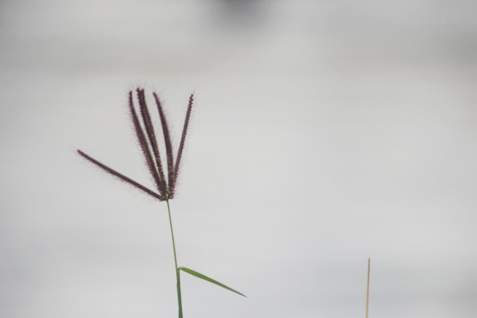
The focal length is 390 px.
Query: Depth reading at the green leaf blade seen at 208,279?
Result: 21.9cm
